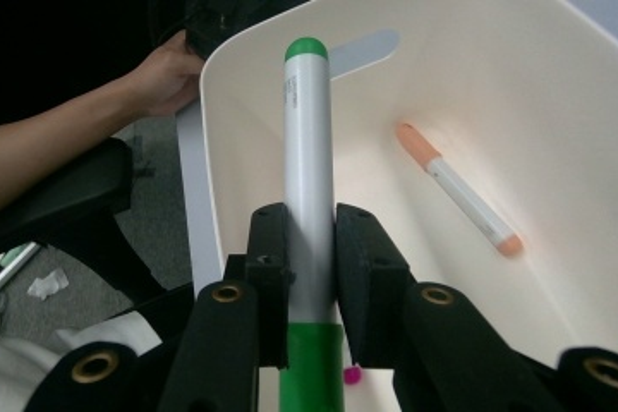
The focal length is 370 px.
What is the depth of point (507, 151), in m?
0.258
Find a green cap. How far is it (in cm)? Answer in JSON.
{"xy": [306, 45], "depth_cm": 13.9}
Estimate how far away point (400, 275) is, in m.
0.072
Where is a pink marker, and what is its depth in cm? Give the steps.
Position in the image: (491, 225)
Edge pixels: (397, 125), (516, 252)
Size in pixels = √((516 − 397)² + (252 − 125)²) = 174 px
True size ≈ 13.4 cm
Distance = focal length × true size ÷ size in pixels = 370 × 13.4 ÷ 174 = 28.5 cm
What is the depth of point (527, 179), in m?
0.246
